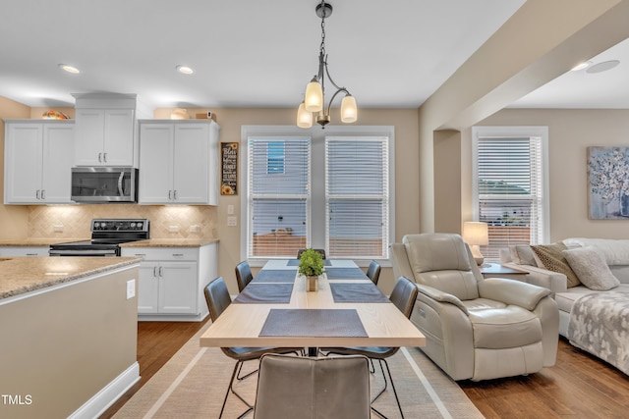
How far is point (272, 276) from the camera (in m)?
2.457
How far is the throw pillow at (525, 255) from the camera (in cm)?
367.4
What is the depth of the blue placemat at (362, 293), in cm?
195.0
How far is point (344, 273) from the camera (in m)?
2.539
